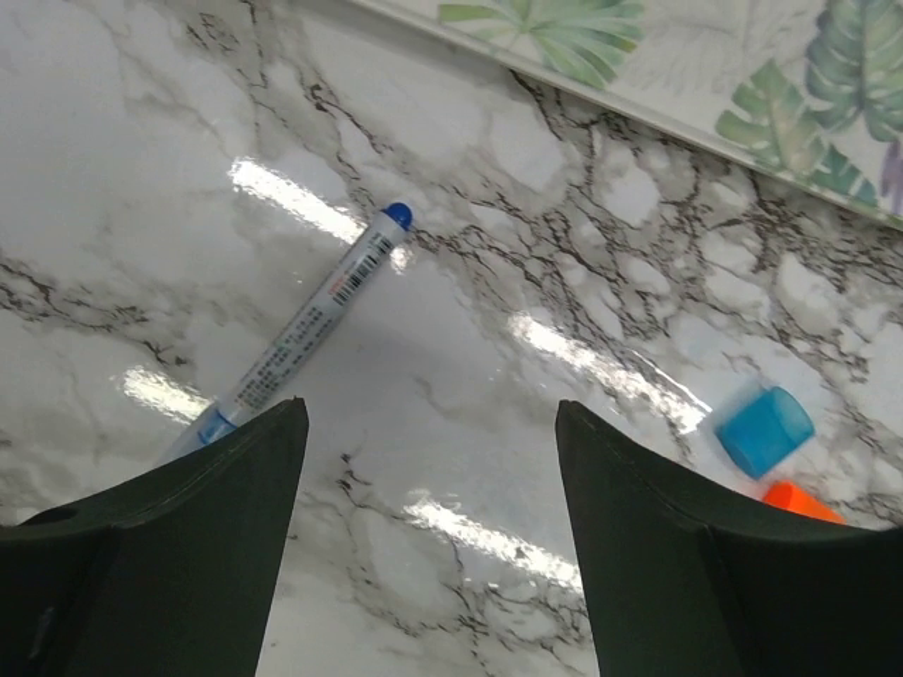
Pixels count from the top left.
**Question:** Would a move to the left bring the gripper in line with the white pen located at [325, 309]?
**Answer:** yes

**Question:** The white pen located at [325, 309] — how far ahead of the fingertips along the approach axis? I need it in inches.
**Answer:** The white pen located at [325, 309] is 1.8 in ahead.

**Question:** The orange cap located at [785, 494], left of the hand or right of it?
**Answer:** Going by the photo, right.

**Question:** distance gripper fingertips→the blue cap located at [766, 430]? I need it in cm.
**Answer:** About 14.7 cm straight-line.

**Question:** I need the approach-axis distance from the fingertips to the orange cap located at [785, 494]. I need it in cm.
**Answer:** Estimated 1.7 cm.

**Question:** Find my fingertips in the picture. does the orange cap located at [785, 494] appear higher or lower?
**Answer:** The orange cap located at [785, 494] is lower in the picture.

